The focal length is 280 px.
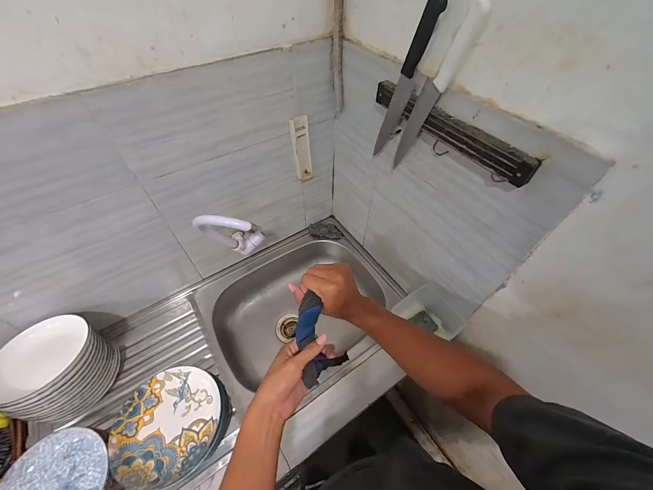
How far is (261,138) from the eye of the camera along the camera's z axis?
2.203 ft

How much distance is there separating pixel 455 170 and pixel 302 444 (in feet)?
2.201

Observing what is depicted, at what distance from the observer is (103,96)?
472 mm

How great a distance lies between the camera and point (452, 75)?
0.441 metres

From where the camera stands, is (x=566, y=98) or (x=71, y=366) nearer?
(x=566, y=98)

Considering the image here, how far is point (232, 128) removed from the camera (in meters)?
0.617

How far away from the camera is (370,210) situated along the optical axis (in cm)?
83.0

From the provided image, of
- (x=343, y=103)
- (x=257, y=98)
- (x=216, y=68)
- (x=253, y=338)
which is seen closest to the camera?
(x=216, y=68)

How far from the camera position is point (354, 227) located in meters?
0.973

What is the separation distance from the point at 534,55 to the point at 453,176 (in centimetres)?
21.1

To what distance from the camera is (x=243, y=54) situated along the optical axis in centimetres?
55.1

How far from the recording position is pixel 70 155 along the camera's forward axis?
1.641ft

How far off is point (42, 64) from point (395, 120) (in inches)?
23.13

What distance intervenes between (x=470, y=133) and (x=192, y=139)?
0.542m

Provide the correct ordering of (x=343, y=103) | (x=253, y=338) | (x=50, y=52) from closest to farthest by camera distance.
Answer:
(x=50, y=52), (x=343, y=103), (x=253, y=338)

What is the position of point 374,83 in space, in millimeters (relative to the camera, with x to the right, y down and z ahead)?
(102, -347, 597)

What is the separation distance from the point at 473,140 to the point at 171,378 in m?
0.811

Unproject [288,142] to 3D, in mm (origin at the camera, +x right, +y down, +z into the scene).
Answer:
(-99, -268, 728)

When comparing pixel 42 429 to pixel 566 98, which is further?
pixel 42 429

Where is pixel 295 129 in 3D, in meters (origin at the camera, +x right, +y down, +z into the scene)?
(-0.080, -0.297, 0.715)

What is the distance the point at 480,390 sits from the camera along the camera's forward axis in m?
0.398

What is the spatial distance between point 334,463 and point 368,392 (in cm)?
69.9

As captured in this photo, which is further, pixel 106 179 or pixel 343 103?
pixel 343 103
